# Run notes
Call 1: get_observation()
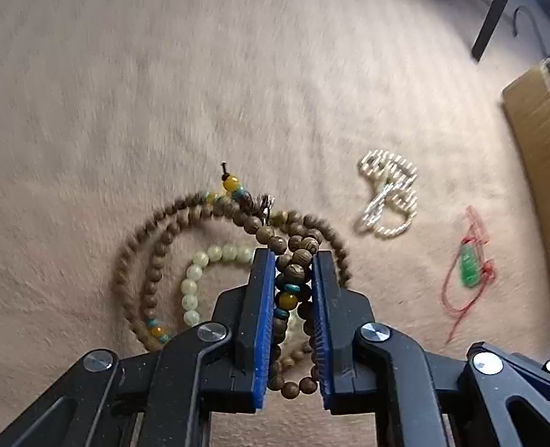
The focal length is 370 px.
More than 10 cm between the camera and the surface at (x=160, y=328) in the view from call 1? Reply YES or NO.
YES
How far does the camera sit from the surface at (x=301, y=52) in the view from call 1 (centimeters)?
The surface at (x=301, y=52) in the view from call 1 sits about 24.1 cm away.
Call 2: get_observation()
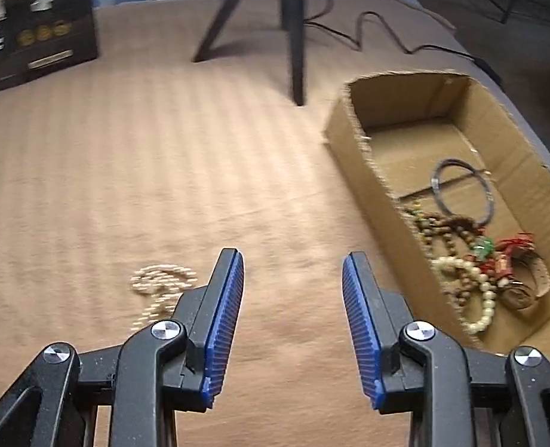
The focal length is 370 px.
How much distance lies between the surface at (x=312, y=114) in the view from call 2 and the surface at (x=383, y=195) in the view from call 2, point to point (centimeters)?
Close to 13.8 cm.
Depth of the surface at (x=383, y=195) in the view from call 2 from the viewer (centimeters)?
Its depth is about 23.7 cm.
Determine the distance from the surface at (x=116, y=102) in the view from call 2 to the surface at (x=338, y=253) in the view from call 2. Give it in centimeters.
They're about 24.1 cm apart.
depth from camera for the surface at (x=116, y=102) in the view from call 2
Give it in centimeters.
Depth: 31.0 cm.
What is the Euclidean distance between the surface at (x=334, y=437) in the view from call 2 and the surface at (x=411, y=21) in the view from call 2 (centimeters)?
Roughly 55.5 cm.
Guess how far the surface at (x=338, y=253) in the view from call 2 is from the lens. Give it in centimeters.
Close to 27.0 cm.
